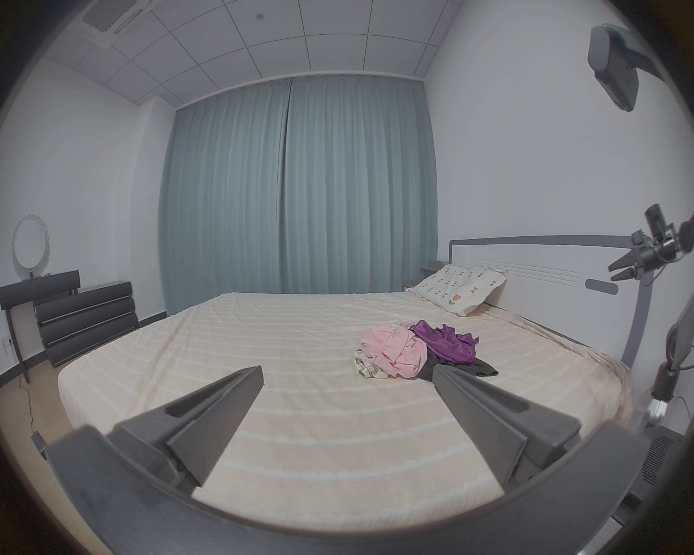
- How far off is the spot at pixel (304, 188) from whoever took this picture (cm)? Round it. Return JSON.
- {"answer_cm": 173}
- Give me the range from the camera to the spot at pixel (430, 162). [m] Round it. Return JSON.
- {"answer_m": 1.71}
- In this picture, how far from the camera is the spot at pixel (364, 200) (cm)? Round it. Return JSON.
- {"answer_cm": 176}
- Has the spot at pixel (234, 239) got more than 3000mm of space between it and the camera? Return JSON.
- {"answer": false}
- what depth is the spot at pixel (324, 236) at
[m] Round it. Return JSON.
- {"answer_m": 1.80}
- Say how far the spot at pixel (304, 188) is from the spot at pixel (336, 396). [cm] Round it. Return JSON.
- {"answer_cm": 180}
